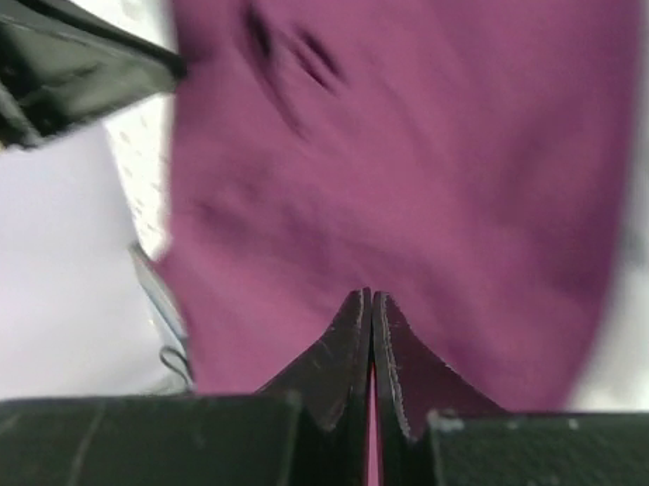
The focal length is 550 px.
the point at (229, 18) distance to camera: 28.1 cm
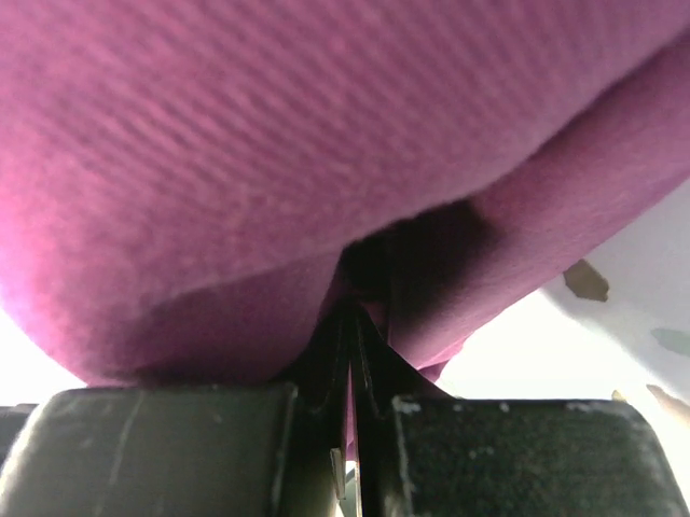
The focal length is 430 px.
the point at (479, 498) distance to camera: 2.9 cm
